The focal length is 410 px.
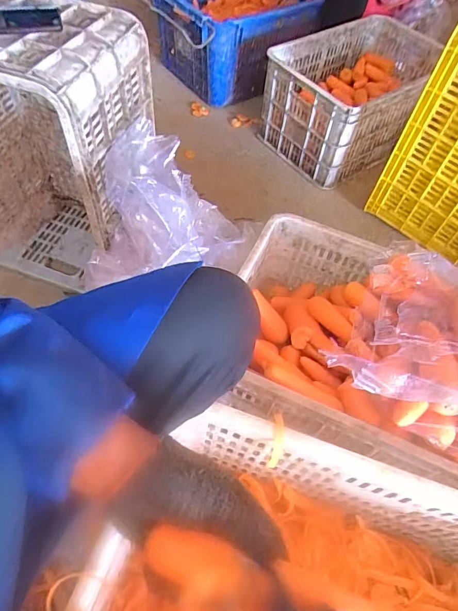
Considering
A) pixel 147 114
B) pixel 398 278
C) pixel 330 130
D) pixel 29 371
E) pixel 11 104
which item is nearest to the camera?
pixel 29 371

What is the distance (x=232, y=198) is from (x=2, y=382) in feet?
3.592

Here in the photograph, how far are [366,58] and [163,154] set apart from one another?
3.406 feet

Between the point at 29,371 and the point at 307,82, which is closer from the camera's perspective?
the point at 29,371

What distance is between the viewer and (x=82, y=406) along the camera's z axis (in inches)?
12.10

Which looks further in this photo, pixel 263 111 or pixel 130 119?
pixel 263 111

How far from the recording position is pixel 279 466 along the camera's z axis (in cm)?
60.1

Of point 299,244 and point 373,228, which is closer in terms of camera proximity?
point 299,244

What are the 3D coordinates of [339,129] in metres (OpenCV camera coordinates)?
(0.292, -0.466, 1.081)

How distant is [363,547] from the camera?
64.8 centimetres

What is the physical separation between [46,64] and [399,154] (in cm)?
81.4

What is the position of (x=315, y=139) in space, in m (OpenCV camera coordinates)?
(0.249, -0.479, 1.174)

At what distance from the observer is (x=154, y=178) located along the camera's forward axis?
712 millimetres

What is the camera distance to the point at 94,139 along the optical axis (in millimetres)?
679

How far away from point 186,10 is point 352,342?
117.1 centimetres

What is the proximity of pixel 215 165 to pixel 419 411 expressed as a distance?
1.041 meters

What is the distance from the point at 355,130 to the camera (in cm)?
109.1

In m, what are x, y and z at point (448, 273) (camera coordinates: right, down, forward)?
(0.330, -0.048, 0.613)

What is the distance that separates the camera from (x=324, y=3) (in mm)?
1273

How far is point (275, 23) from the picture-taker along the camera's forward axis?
122.9cm

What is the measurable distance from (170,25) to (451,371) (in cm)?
132.1

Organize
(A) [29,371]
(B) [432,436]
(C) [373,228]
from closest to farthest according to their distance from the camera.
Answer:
1. (A) [29,371]
2. (B) [432,436]
3. (C) [373,228]

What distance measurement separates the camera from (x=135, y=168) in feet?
2.471
